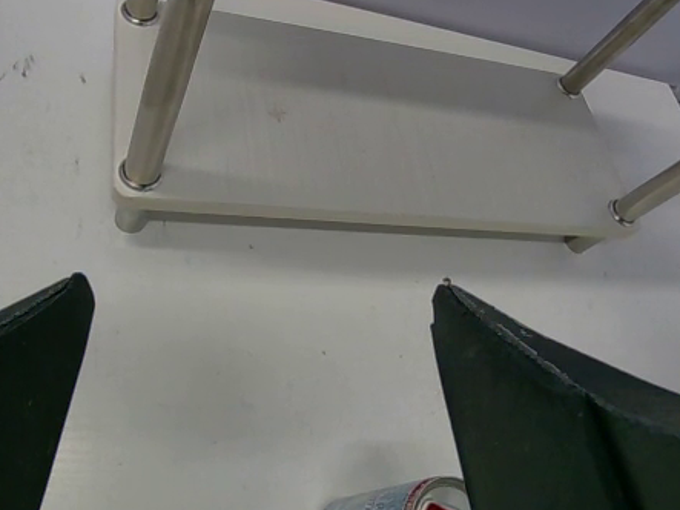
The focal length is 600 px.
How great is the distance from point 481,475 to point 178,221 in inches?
15.60

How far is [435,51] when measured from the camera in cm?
60.5

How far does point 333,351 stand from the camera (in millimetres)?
486

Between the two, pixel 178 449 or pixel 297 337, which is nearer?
pixel 178 449

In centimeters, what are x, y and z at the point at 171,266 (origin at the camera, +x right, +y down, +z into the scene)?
(-13.1, 0.9, 45.8)

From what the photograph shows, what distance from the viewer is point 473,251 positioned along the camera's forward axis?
596mm

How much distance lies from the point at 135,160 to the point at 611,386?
1.141 ft

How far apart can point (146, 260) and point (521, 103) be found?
1.340ft

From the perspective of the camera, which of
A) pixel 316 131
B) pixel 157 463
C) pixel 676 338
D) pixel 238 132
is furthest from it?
pixel 676 338

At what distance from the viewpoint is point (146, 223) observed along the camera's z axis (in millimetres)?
462

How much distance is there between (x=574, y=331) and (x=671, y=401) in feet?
1.821

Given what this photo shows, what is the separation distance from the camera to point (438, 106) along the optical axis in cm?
57.0

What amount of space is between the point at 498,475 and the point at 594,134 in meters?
0.620

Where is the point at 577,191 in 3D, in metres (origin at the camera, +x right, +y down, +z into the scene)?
(0.229, -0.062, 0.599)

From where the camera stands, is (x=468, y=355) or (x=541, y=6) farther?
(x=541, y=6)

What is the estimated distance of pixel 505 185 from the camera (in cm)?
55.9

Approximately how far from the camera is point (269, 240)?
1.656 feet

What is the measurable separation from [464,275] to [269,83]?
25.4 cm

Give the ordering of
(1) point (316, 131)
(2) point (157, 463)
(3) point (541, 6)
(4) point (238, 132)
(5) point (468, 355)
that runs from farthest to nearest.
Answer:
(3) point (541, 6)
(1) point (316, 131)
(4) point (238, 132)
(2) point (157, 463)
(5) point (468, 355)

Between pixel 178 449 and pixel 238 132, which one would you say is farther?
pixel 238 132

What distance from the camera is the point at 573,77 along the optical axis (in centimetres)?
66.2

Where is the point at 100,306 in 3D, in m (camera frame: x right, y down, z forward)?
(-0.173, 0.037, 0.421)

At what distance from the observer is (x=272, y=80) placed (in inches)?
19.58
